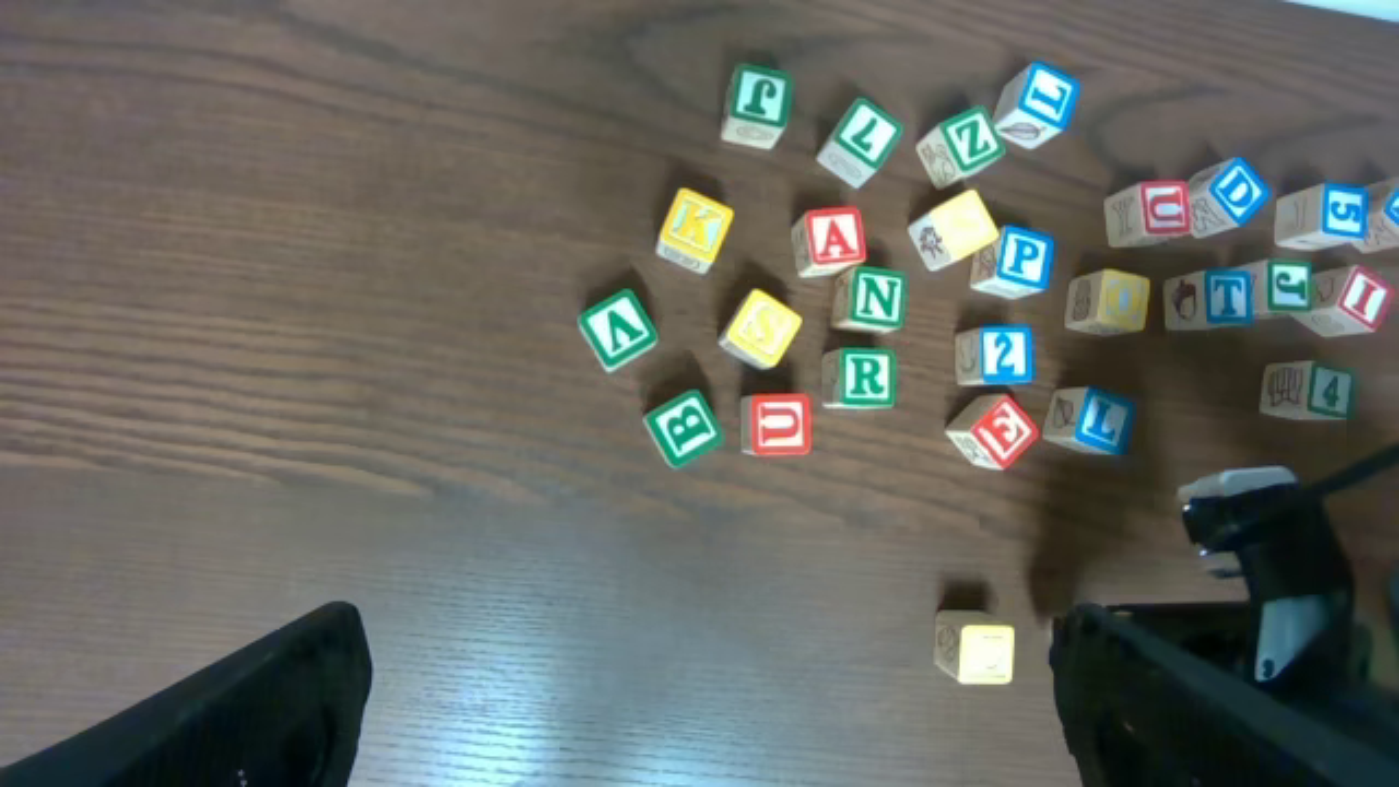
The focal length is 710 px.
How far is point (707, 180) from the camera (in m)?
0.39
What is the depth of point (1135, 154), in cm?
42.9
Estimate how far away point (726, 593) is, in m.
0.38
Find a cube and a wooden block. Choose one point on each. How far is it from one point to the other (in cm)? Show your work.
Cube: at (759, 86), depth ~ 36.7 cm
Wooden block: at (949, 232), depth ~ 37.8 cm
Gap across the image ~ 12.6 cm
Depth gap = 37.8 - 36.7 = 1.1 cm
Distance = sqrt(gap across the image**2 + depth gap**2) = sqrt(12.6**2 + 1.1**2) = 12.6 cm
